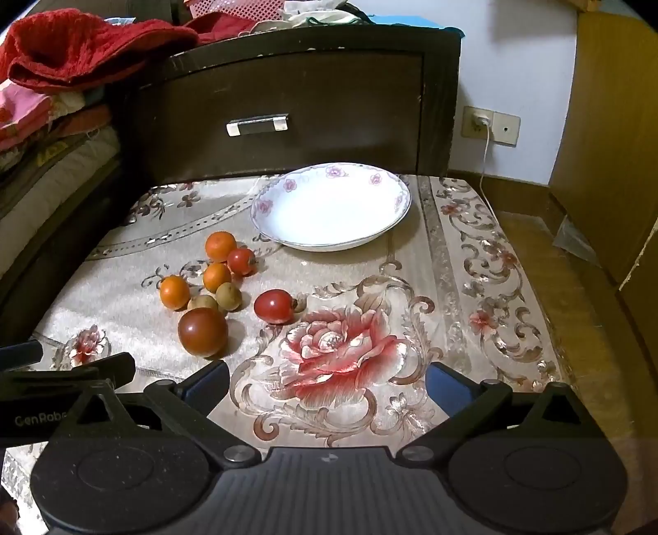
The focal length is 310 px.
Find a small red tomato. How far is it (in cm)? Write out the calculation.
Location: (275, 305)
Opposite edges: (253, 306), (294, 306)
Span in the image = 294 − 253 = 41 px
Real span ≈ 3.6 cm
Depth = focal length × real span / span in the image = 310 × 3.6 / 41 = 27.2 cm
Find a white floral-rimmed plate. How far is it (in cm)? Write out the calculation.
Location: (327, 207)
Opposite edges: (250, 215), (410, 199)
Span in the image = √((410 − 250)² + (215 − 199)²) = 161 px
Real span ≈ 17.8 cm
Depth = focal length × real span / span in the image = 310 × 17.8 / 161 = 34.3 cm
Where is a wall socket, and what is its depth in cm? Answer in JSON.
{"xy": [506, 127], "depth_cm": 64.8}
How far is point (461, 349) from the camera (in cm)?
22.4
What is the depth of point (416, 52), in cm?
28.4
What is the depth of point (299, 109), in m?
0.366
